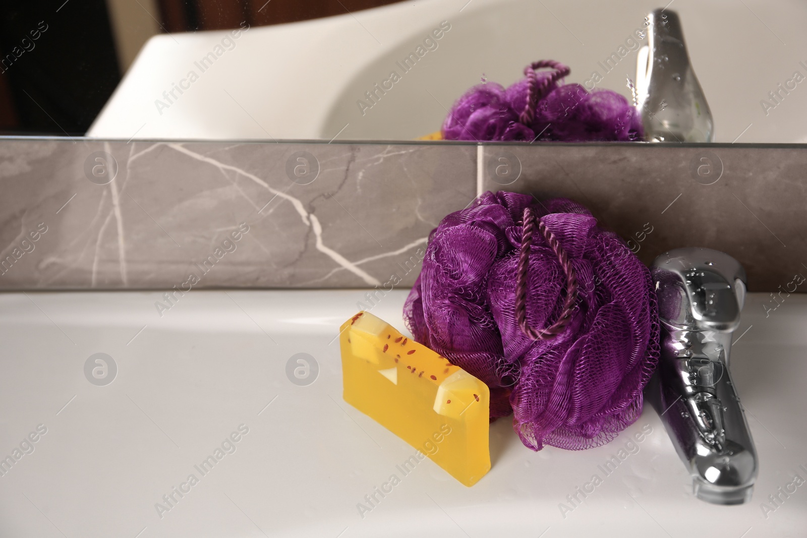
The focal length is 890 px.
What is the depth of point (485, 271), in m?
0.405
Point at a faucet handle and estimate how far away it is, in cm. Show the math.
Location: (699, 290)
Endpoints: (651, 266), (741, 309)
Apparent span = sqrt((741 - 651)**2 + (309 - 266)**2) = 100 px
Physical span ~ 4.4 cm
Depth = focal length * physical span / apparent span = 890 * 4.4 / 100 = 39.2 cm
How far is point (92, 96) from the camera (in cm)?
46.1
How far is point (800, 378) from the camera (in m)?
0.453
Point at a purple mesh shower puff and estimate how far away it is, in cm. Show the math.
Location: (517, 364)
Endpoints: (442, 221), (636, 419)
Apparent span = sqrt((636 - 442)**2 + (419 - 221)**2) = 277 px
Physical span ~ 12.5 cm
Depth = focal length * physical span / apparent span = 890 * 12.5 / 277 = 40.2 cm
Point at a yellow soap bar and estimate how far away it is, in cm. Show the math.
Location: (417, 396)
Endpoints: (341, 326), (490, 464)
Apparent span = sqrt((490 - 341)**2 + (464 - 326)**2) = 203 px
Physical span ~ 9.0 cm
Depth = focal length * physical span / apparent span = 890 * 9.0 / 203 = 39.5 cm
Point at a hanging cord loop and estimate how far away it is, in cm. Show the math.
Location: (522, 280)
Endpoints: (528, 207), (548, 338)
Apparent span = sqrt((548 - 528)**2 + (338 - 207)**2) = 133 px
Physical span ~ 5.7 cm
Depth = focal length * physical span / apparent span = 890 * 5.7 / 133 = 38.1 cm
